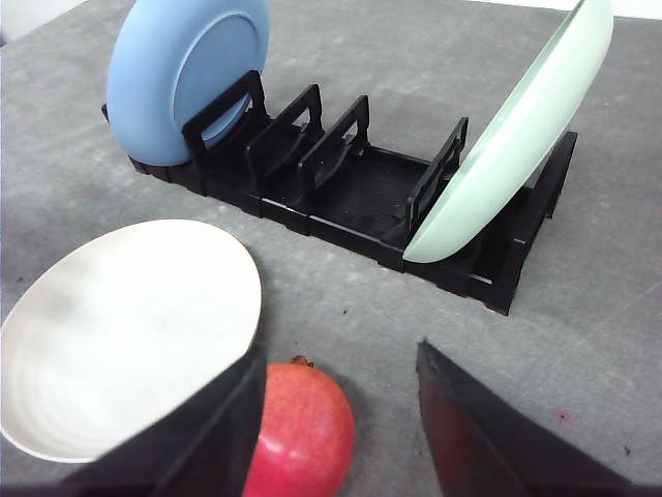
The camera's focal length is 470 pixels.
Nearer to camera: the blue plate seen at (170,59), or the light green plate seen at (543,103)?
light green plate
